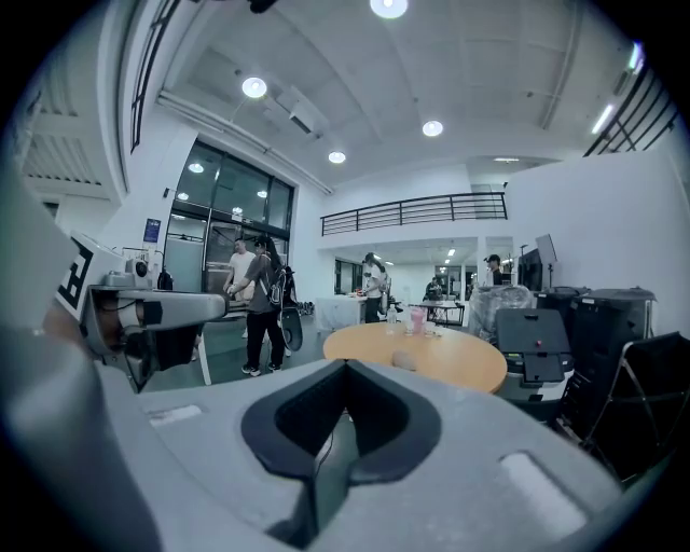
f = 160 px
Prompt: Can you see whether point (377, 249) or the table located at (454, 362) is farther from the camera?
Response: Point (377, 249)

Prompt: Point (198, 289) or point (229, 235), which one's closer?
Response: Point (198, 289)

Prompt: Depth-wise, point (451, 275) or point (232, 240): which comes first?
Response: Point (232, 240)

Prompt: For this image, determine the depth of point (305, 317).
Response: 4.89 metres

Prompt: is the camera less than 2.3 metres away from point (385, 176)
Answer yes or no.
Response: No

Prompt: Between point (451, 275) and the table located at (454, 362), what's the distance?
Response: 8.70 metres

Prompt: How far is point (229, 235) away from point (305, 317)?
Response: 3.18 metres

